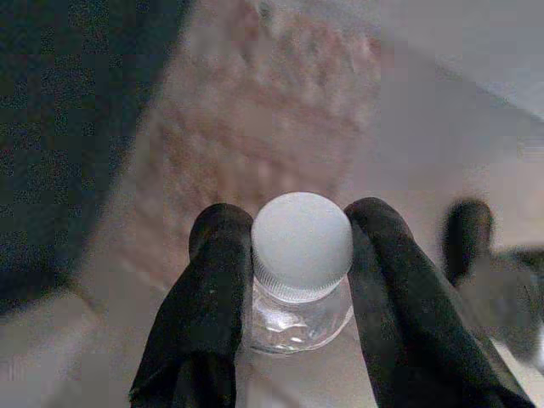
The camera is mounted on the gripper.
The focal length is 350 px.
Q: From the camera's viewpoint, is the spot at pixel column 76, row 270 closer in than the spot at pixel column 332, row 25?
[1] No
[2] Yes
A: 1
Q: i need the depth for the spot at pixel column 473, row 334
[1] 6 cm
[2] 3 cm
A: 1
Q: Where along the depth axis is the spot at pixel column 478, row 224, counting from the camera?
[1] 57 cm
[2] 85 cm
[3] 39 cm
[4] 125 cm
A: 1
Q: So how far away from us is the spot at pixel column 441, row 207 in this picture?
[1] 22 cm
[2] 60 cm
[3] 37 cm
A: 2
